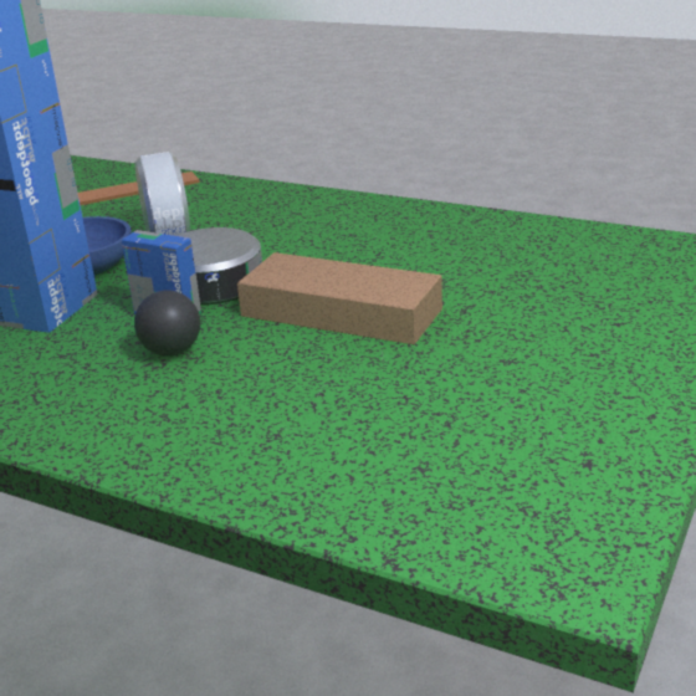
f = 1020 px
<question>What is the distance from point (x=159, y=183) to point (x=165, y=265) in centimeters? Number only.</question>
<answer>12.7</answer>
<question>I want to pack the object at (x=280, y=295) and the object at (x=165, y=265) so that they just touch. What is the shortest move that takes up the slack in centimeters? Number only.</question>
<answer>3.3</answer>
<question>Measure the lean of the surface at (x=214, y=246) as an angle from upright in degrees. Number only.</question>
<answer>90</answer>
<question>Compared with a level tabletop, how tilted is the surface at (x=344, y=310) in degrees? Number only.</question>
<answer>90</answer>
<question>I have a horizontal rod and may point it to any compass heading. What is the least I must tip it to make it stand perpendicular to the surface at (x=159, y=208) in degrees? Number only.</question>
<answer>13</answer>
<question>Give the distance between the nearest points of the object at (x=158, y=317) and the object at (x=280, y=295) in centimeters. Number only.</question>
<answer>4.5</answer>
